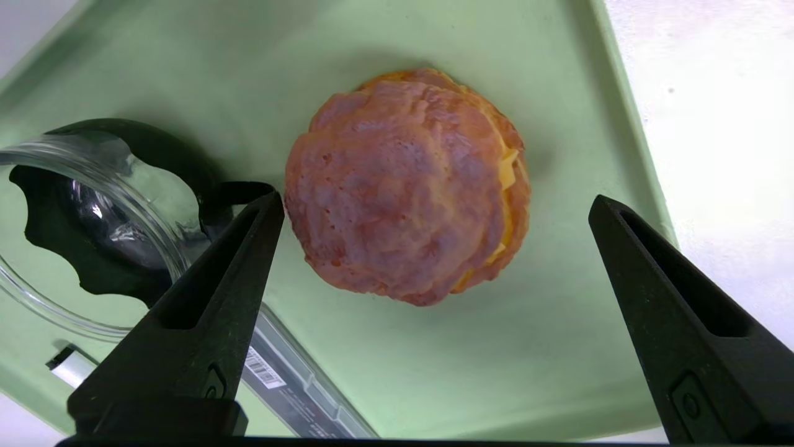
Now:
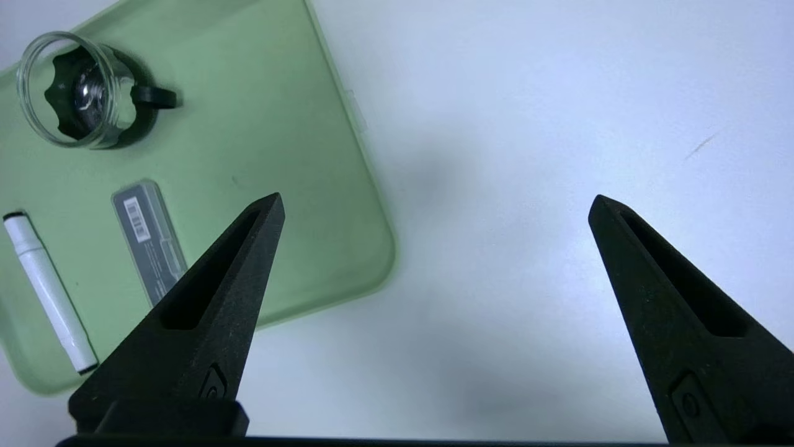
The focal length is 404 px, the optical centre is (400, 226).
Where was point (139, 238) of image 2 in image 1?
[268, 385]
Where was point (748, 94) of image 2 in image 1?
out of view
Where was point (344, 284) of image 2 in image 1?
[591, 400]
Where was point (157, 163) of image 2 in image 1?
hidden
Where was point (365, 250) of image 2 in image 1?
[630, 363]
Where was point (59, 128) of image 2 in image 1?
[83, 286]
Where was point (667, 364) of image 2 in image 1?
on the gripper
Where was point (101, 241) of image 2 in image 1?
hidden
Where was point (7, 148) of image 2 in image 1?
out of view
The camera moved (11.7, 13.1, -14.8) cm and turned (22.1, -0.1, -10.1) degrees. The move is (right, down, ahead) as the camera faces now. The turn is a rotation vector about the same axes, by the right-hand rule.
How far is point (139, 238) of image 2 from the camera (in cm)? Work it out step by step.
Match in image 1: (268, 385)
Lens distortion: small
Without the rotation = (268, 385) rotated by (-22.1, 0.1, 10.1) degrees = (185, 572)
Disparity in y = 572 - 238 = 334 px
Pixels from centre = 572 - 226 = 346 px
Depth = (focal length * move down - pixels from centre * move ahead) / disparity = (404 * 13.1 - 346 * (-14.8)) / 334 = (5292.4 - (-5120.8)) / 334 = 10413.2 / 334 = 31.2 cm
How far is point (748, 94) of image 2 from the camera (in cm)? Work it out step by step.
Match in image 1: out of view, so can't triangulate
Depth by eye: about 23.9 cm
